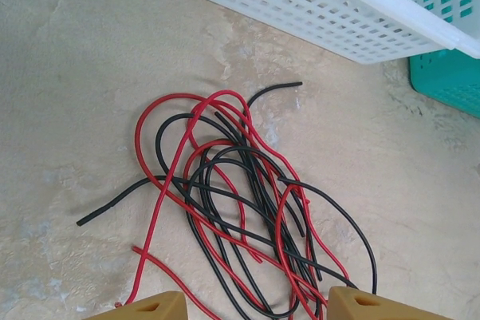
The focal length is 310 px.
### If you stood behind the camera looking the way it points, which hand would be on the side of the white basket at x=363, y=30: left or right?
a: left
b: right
b: right

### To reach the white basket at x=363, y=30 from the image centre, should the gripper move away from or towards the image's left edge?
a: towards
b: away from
b: away from

